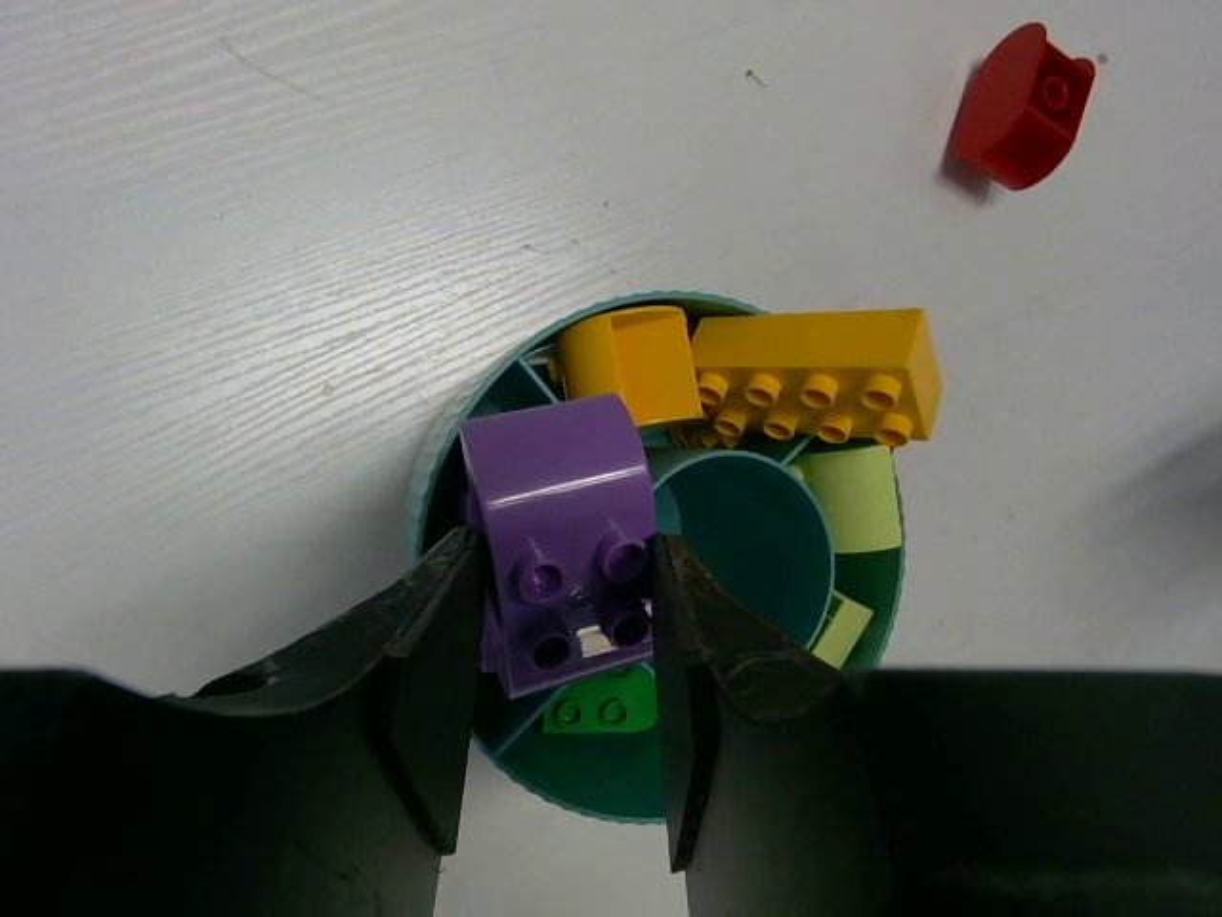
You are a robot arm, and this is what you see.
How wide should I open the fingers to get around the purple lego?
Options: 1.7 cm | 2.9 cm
2.9 cm
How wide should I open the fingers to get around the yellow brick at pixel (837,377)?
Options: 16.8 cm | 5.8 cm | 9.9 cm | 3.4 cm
3.4 cm
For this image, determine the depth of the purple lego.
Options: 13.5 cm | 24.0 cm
13.5 cm
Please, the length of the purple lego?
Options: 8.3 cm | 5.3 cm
5.3 cm
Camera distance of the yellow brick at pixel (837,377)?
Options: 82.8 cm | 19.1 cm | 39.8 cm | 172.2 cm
19.1 cm
